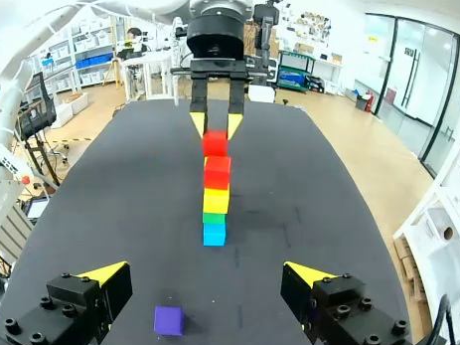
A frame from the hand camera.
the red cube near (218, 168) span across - 3.0 centimetres
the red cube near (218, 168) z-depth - 24.2 centimetres
